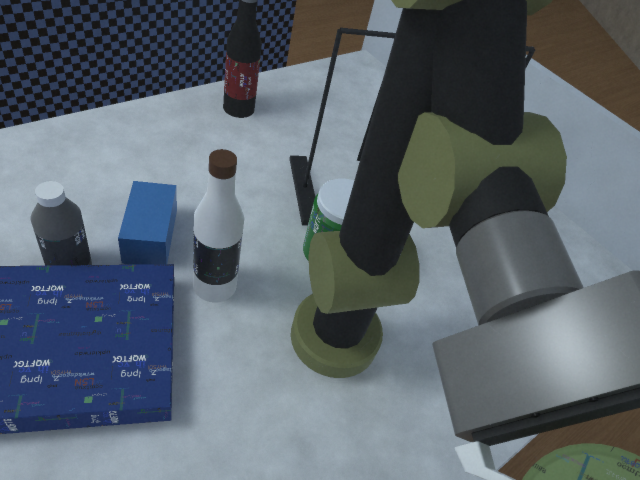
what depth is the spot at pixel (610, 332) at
30.9 centimetres
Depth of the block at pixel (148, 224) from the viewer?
71.8 centimetres
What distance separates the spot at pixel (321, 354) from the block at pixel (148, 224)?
29.3 centimetres
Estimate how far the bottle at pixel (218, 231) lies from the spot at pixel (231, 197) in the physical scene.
4.5 centimetres
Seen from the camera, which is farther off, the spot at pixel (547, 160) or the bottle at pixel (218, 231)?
the bottle at pixel (218, 231)
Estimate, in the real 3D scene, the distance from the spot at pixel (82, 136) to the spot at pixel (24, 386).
46.9 centimetres
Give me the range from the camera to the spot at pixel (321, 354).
65.8 centimetres
